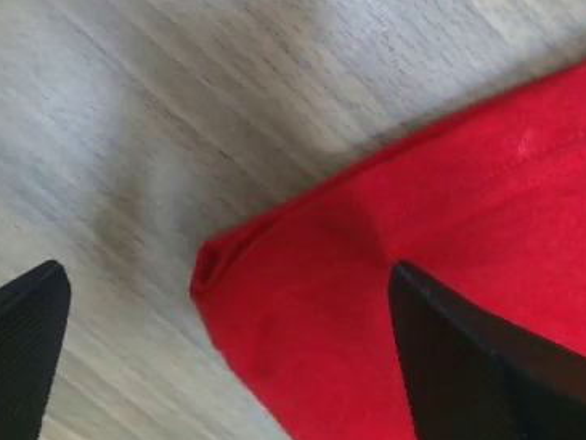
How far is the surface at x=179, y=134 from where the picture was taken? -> approx. 15.7 cm
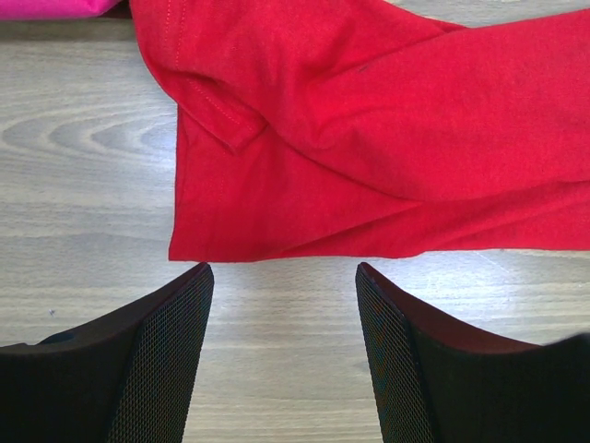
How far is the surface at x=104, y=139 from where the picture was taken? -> approx. 20.6 cm
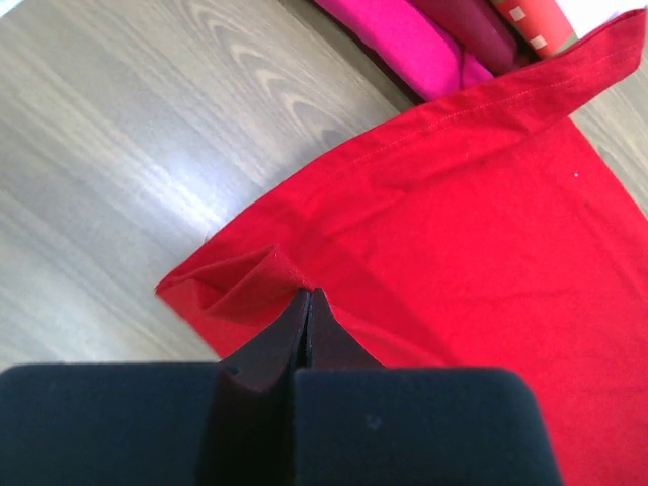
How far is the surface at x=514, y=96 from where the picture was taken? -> approx. 23.2 cm
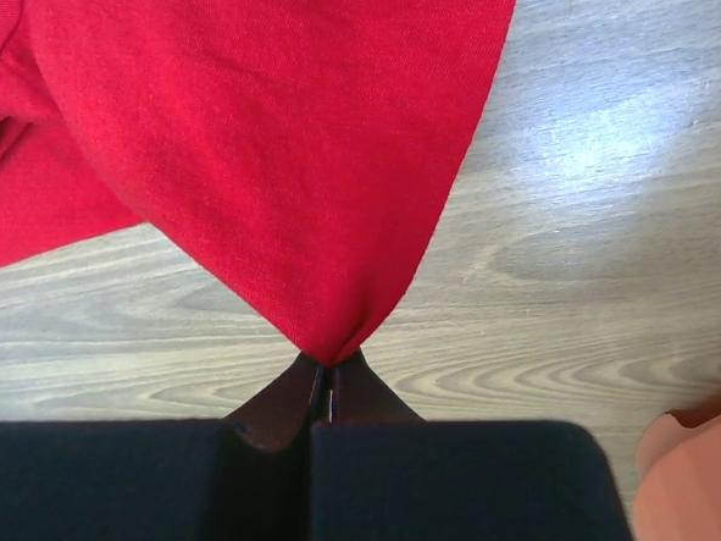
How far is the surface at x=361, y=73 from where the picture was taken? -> approx. 16.7 cm
